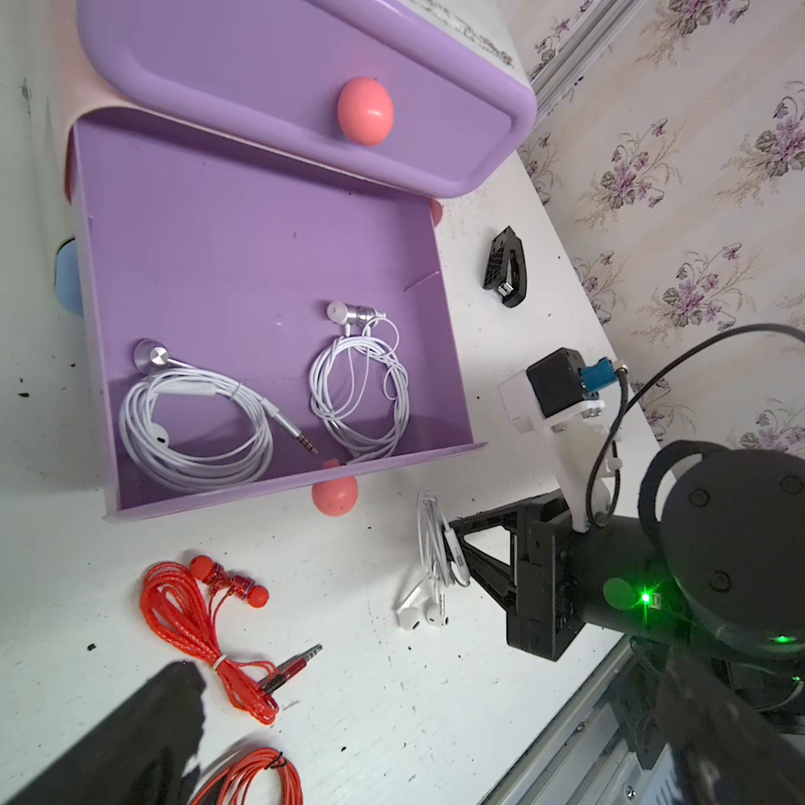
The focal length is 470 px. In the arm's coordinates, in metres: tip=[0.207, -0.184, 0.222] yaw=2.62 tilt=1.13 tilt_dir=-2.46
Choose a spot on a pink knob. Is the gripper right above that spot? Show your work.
Pink knob: pixel (363, 103)
Spot straight below the gripper: (175, 700)
Offset right in the image: about -0.024 m (measured parallel to the ground, though from here the point appears right of the landing spot)
Offset up in the image: about 0.196 m
Image right, in the arm's axes = (cos(yaw), sin(yaw)) = (cos(2.62), sin(2.62)) = (-0.867, 0.498)
Image up, in the arm's axes = (-sin(yaw), cos(yaw)) = (-0.498, -0.867)
Move = offset right * image right + offset up * image up = -0.024 * (-0.867, 0.498) + 0.196 * (-0.498, -0.867) = (-0.077, -0.182) m
Target = tip + move = (0.207, -0.184) + (-0.077, -0.182) = (0.130, -0.366) m
Distance to move = sqrt((-0.077)^2 + (-0.182)^2) = 0.198 m
Lined up (within 0.02 m)? 0.198 >= 0.02, so no
